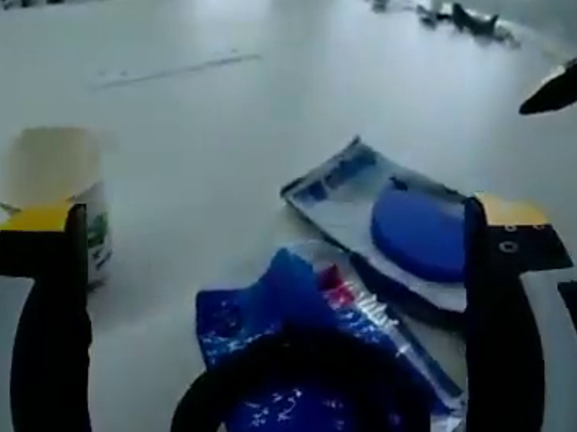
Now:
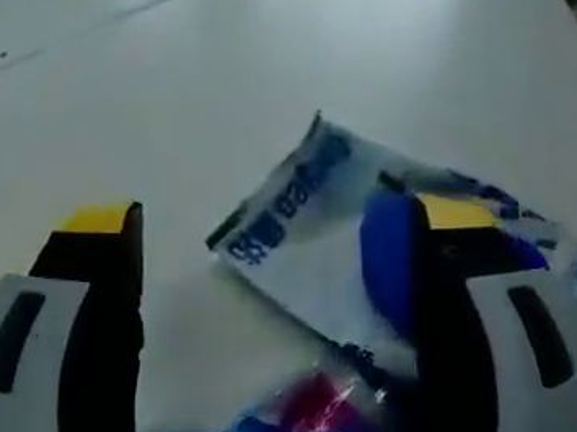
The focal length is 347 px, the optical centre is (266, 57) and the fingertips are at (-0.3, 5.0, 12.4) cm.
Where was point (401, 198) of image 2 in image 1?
[404, 192]
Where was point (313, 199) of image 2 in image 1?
[348, 182]
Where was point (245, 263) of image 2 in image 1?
[302, 205]
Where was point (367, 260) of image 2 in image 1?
[376, 220]
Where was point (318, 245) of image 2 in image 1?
[347, 206]
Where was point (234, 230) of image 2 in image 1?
[298, 187]
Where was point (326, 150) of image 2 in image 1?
[360, 158]
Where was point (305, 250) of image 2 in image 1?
[339, 207]
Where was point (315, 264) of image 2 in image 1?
[344, 215]
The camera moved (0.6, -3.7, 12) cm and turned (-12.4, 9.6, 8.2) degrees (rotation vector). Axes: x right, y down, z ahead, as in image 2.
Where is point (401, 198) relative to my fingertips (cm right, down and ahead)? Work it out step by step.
Match in image 1: (404, 192)
Lens distortion: large, but it has little effect on this depth
Without the rotation = (404, 192) rotated by (12.4, -9.6, -8.2) degrees = (346, 92)
Parallax in y = 92 - 198 = -106 px
Pixels from centre = 92 - 57 = 35 px
Depth = (focal length * move down - pixels from centre * move ahead) / parallax = (347 * (-3.7) - 35 * 12) / (-106) = (-1283.9 - 420) / (-106) = -1703.9 / (-106) = 16.1 cm
Right of the camera ~ 7.0 cm
Down from the camera ~ 7.3 cm
Offset = (right, down, depth) - fingertips = (7.0, 7.3, 16.1) - (-0.3, 5.0, 12.4) = (7.3, 2.3, 3.7) cm
Is that point where the fingertips would close? no
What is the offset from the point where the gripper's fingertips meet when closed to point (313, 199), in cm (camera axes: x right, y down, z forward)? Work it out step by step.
Match in image 1: (348, 182)
Lens distortion: small
Without the rotation = (348, 182) rotated by (12.4, -9.6, -8.2) degrees = (296, 92)
Parallax in y = 92 - 199 = -107 px
Pixels from centre = 92 - 57 = 35 px
Depth = (focal length * move down - pixels from centre * move ahead) / parallax = (347 * (-3.7) - 35 * 12) / (-107) = (-1283.9 - 420) / (-107) = -1703.9 / (-107) = 15.9 cm
Right of the camera ~ 2.3 cm
Down from the camera ~ 7.0 cm
Offset = (right, down, depth) - fingertips = (2.3, 7.0, 15.9) - (-0.3, 5.0, 12.4) = (2.6, 2.0, 3.5) cm
Is that point where the fingertips would close? no
